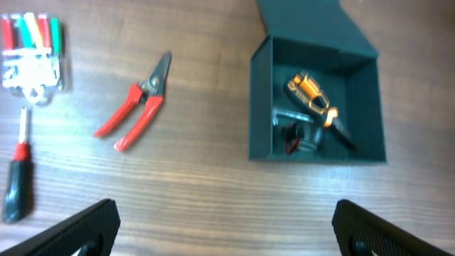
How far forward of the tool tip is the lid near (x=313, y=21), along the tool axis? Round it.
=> Approximately 36 cm.
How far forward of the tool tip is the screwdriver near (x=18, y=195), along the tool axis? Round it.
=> Approximately 14 cm.
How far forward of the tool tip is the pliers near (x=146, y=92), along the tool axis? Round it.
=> Approximately 26 cm.
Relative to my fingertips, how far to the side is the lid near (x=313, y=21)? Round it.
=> For the lid near (x=313, y=21): 15 cm right.
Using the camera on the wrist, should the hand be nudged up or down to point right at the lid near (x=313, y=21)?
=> Direction: up.
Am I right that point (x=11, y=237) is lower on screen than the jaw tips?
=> Yes.
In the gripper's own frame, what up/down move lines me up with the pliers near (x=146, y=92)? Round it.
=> The gripper should go 3 cm down.
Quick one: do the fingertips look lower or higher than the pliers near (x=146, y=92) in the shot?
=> The fingertips are lower in the shot.
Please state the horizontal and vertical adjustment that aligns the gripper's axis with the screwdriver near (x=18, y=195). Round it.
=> Shift 25 cm left and 12 cm down.
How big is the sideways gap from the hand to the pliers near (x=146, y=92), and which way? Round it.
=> Roughly 12 cm left for the pliers near (x=146, y=92).
